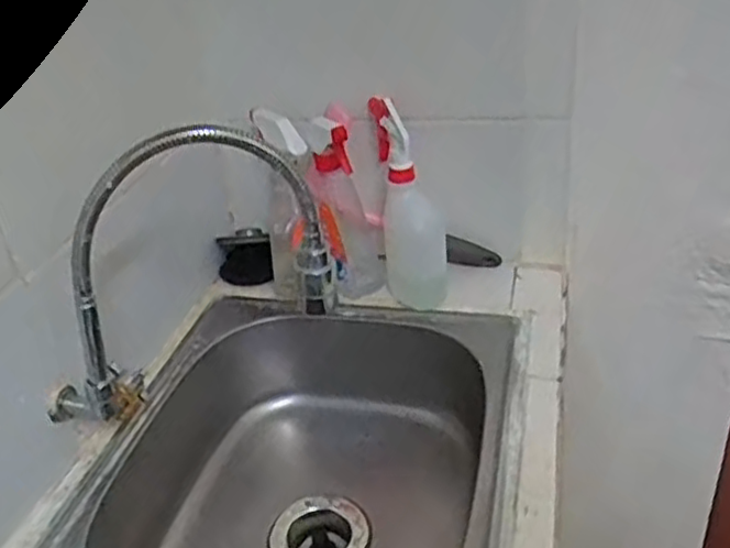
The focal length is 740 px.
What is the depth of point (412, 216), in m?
0.863
